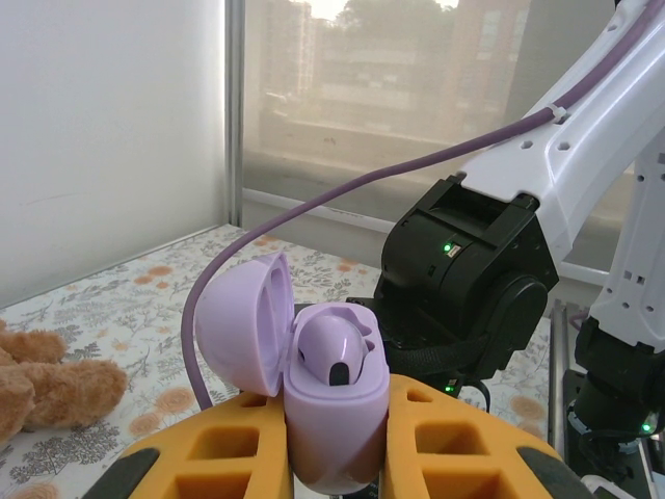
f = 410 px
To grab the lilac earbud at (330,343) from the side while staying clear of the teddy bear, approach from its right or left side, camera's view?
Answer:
right
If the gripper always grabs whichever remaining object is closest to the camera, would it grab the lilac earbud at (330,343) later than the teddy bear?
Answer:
no
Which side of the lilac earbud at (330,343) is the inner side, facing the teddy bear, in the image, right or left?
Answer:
left
